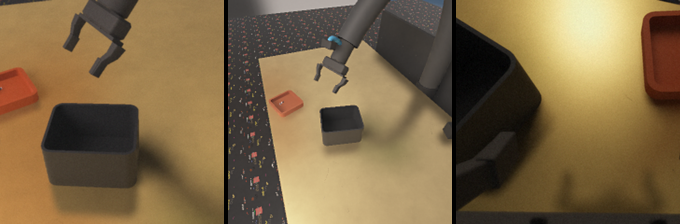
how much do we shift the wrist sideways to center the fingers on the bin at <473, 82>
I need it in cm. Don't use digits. Left fourteen centimetres.
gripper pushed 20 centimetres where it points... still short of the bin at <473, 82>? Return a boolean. False
